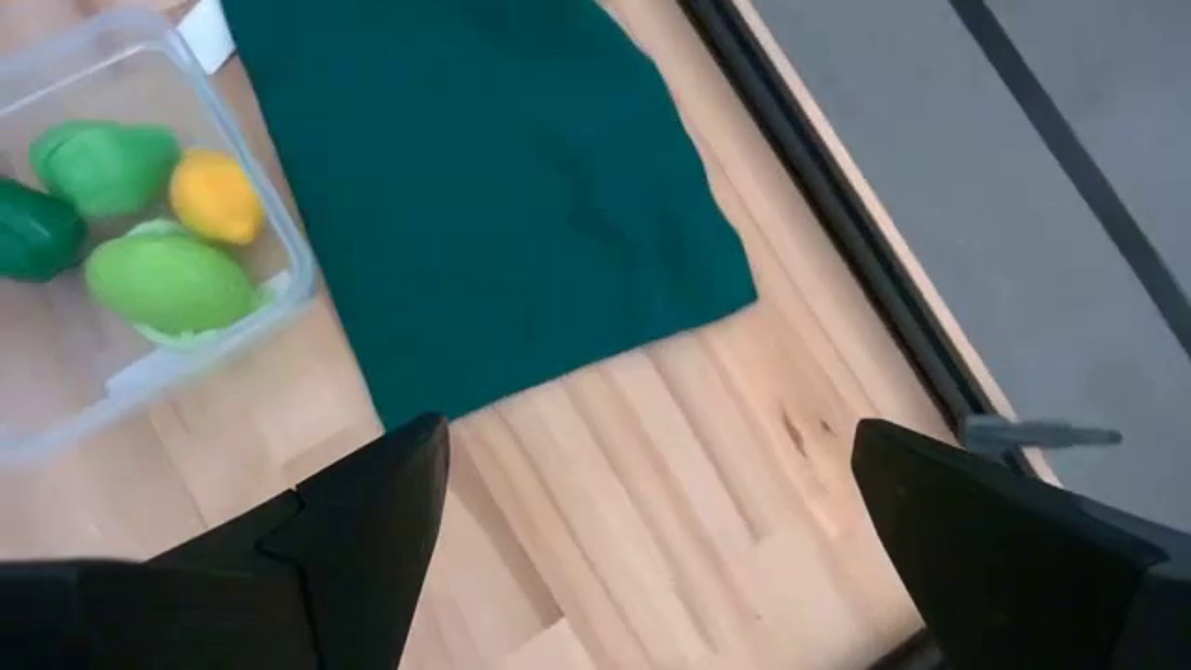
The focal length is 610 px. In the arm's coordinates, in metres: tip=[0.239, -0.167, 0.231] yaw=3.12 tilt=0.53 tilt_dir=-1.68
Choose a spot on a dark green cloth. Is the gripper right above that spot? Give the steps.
Dark green cloth: pixel (482, 205)
Going straight down, the gripper lands at: (585, 443)
Offset right in the image ≈ -0.062 m
Offset up in the image ≈ 0.136 m
Image right, in the arm's axes = (cos(yaw), sin(yaw)) = (cos(3.12), sin(3.12)) = (-1.000, 0.022)
Image up, in the arm's axes = (-sin(yaw), cos(yaw)) = (-0.022, -1.000)
Move = offset right * image right + offset up * image up = -0.062 * (-1.000, 0.022) + 0.136 * (-0.022, -1.000) = (0.059, -0.137) m
Target = tip + move = (0.239, -0.167) + (0.059, -0.137) = (0.298, -0.304) m
Length of the move = sqrt(0.059^2 + (-0.137)^2) = 0.149 m
Lined up (within 0.02 m)? 0.149 >= 0.02, so no
